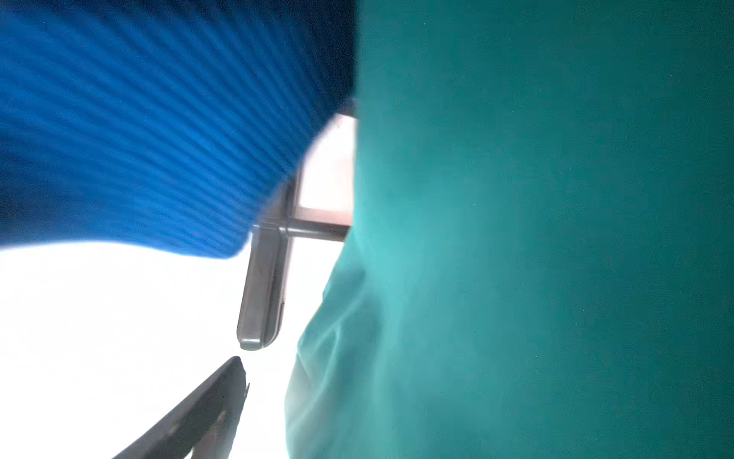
Along the camera's viewing axis, the spot at pixel (163, 340) is 10 inches out.
Along the camera's viewing axis, the spot at pixel (252, 422) is 10 inches out.
Along the camera's viewing axis, the spot at pixel (285, 215) is 11 inches out.
Along the camera's viewing axis, the spot at pixel (159, 396) is 9 inches out.
Along the camera's viewing axis, the spot at pixel (233, 342) is 10 inches out.
